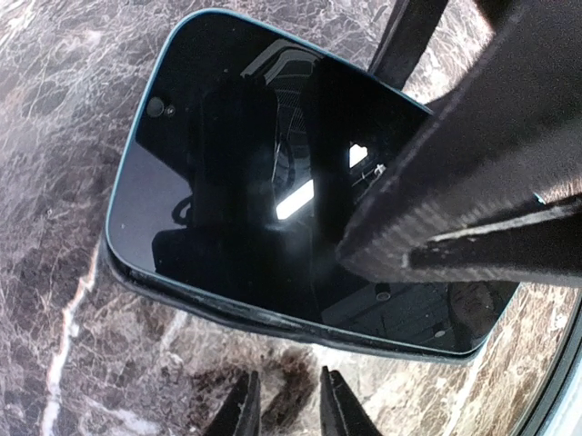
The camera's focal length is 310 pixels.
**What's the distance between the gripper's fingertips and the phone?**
approximately 7.7 centimetres

